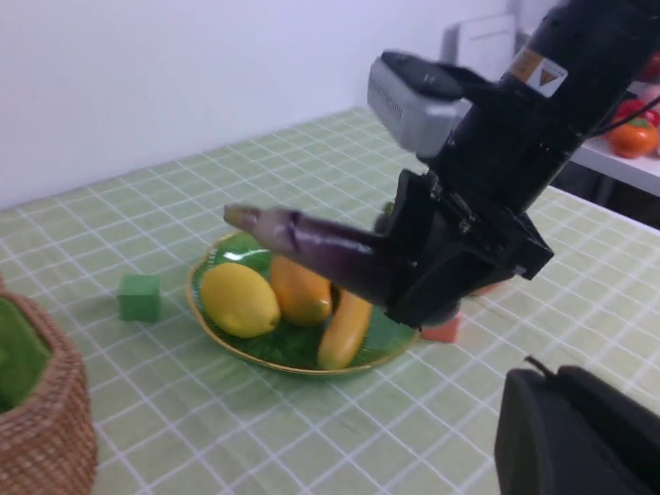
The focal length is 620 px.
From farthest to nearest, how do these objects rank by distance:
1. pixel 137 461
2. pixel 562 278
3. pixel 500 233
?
pixel 562 278
pixel 137 461
pixel 500 233

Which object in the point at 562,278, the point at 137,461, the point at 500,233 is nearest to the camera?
the point at 500,233

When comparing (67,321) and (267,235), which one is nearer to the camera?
(267,235)

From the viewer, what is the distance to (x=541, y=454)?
0.091 m

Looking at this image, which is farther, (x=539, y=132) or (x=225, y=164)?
(x=225, y=164)

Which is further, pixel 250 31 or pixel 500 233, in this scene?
pixel 250 31

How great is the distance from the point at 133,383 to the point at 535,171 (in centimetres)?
37.9

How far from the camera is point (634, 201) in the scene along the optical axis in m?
1.074

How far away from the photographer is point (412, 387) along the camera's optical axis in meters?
0.569

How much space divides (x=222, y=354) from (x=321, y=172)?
396mm

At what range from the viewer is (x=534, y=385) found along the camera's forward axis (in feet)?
0.352

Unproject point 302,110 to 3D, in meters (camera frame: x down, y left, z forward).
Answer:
(-0.225, 0.045, 1.018)

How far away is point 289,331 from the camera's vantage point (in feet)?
1.979

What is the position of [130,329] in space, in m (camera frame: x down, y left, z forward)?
(0.079, 0.191, 0.589)

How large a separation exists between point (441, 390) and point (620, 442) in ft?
1.612

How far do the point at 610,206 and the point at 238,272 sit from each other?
78.3cm

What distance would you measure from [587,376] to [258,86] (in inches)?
34.32

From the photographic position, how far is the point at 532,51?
13.77 inches

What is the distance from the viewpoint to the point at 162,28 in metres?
0.774

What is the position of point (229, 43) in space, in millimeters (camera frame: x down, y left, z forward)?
(-281, 138, 855)

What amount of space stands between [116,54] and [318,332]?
1.403ft

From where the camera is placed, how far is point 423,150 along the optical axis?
0.993ft

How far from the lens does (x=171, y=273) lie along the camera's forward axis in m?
0.668
